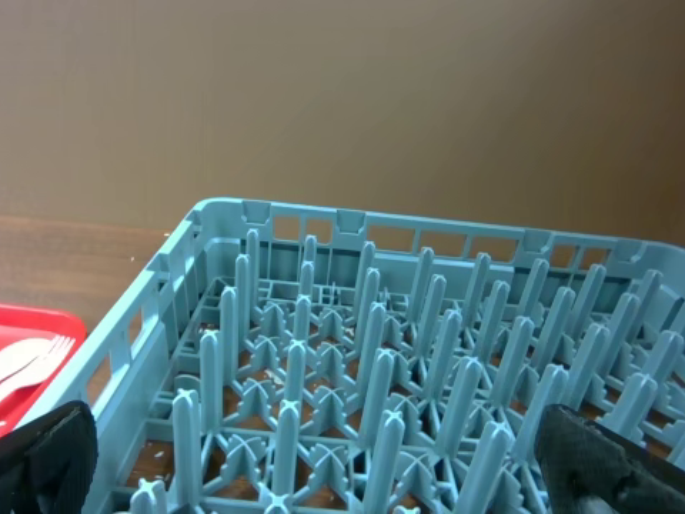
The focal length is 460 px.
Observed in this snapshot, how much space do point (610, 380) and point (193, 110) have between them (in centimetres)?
52.2

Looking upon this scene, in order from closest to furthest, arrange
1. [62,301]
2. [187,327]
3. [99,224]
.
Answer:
[187,327], [62,301], [99,224]

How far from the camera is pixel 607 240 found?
487mm

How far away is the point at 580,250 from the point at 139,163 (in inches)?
20.55

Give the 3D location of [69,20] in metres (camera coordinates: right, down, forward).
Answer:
(-0.310, -0.268, 0.502)

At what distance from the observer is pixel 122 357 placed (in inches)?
10.54

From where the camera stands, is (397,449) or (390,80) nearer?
(397,449)

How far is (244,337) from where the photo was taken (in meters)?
0.393

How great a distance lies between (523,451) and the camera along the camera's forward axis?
0.320 metres

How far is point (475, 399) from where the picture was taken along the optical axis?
377mm

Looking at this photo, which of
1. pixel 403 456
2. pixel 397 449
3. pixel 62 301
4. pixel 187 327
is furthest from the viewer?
pixel 62 301

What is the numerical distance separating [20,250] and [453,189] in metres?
0.529

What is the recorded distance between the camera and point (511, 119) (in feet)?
1.856

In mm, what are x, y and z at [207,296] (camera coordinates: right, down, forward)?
(-129, 38, 437)

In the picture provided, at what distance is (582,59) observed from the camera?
0.540 m

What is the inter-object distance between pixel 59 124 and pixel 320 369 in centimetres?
45.2

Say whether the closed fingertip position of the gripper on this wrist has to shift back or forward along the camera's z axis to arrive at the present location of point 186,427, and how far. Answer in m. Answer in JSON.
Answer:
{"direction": "forward", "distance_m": 0.137}

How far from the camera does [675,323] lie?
469mm

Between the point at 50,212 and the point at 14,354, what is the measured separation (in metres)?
0.310

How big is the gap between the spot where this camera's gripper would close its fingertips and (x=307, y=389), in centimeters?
28.3

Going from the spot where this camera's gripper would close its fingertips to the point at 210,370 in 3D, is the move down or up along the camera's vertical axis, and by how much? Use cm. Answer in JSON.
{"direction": "down", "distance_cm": 3.8}

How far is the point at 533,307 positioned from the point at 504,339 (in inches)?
1.80

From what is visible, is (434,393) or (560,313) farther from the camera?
(560,313)

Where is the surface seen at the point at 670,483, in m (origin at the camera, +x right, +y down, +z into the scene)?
(0.045, 0.031, 0.065)

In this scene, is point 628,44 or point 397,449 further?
point 628,44

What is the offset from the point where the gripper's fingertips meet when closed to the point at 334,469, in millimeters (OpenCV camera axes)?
(0, 100, 200)

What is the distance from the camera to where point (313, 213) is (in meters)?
0.455
